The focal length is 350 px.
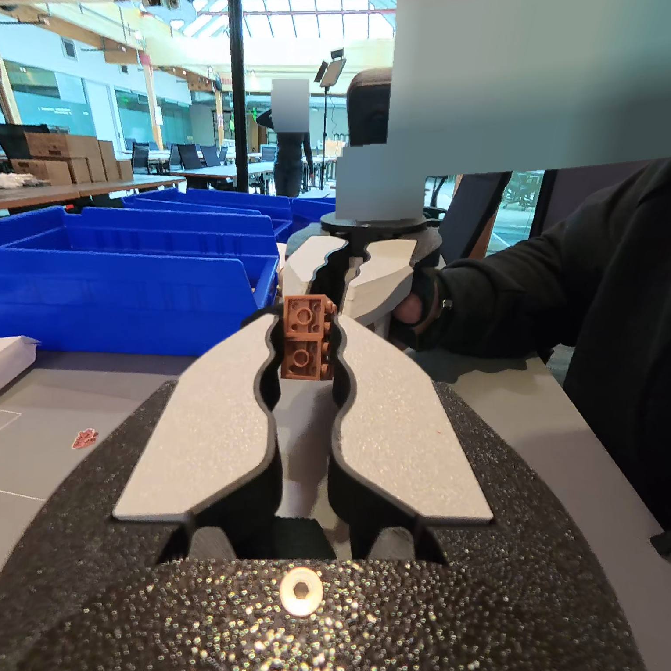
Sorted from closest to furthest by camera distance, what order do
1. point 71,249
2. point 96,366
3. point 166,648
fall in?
point 166,648
point 96,366
point 71,249

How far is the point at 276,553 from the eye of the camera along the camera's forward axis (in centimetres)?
17.3

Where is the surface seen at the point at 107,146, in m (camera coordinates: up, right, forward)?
(1.312, -1.597, 2.389)

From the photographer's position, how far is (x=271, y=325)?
0.380 ft

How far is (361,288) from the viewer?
16.3 centimetres

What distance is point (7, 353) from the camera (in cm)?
26.5

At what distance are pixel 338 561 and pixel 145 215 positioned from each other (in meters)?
0.464

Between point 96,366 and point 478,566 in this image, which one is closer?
point 478,566

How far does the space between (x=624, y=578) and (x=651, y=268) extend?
210 mm

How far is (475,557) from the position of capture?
57mm

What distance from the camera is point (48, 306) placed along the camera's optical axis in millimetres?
294

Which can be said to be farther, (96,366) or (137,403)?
(96,366)

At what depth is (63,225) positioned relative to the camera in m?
0.444

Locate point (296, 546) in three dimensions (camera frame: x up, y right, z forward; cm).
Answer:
(-11.0, -2.1, 17.8)

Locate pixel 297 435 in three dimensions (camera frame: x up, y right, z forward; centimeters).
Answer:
(-7.3, -2.9, 25.3)

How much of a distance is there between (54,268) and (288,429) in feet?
0.764

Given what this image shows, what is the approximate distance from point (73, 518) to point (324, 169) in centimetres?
540.3

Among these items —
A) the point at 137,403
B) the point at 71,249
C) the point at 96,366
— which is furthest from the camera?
the point at 71,249

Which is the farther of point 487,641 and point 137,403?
point 137,403

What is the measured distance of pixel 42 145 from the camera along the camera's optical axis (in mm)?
2098

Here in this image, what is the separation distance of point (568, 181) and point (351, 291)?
877 mm

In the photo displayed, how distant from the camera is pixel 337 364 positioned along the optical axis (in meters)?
0.103

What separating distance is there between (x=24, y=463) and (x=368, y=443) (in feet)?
0.805
